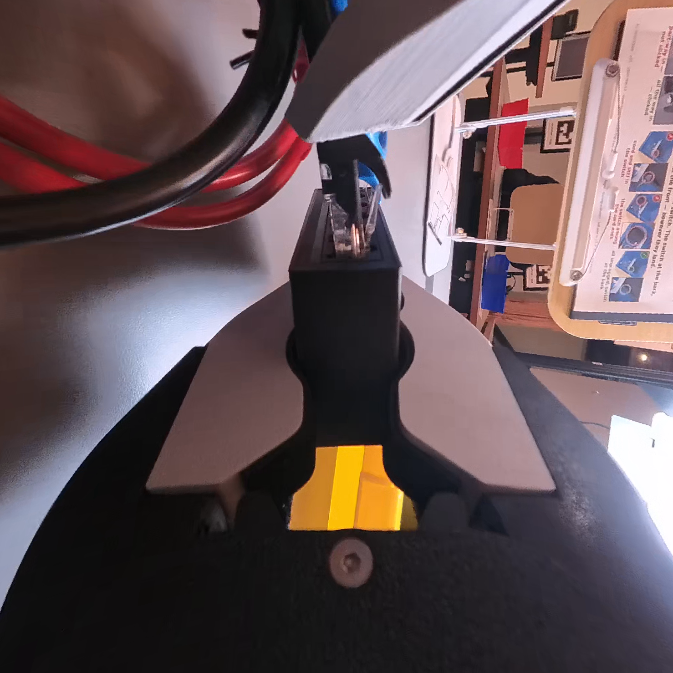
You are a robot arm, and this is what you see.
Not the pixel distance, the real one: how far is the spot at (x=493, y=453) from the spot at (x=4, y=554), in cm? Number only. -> 11.0
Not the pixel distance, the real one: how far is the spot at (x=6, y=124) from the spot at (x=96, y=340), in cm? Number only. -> 5.2
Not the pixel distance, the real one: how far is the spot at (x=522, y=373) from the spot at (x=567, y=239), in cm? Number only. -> 36.0
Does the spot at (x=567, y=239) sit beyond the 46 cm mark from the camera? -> No
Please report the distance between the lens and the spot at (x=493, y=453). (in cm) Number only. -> 6.9
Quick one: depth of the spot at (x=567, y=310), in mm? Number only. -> 400
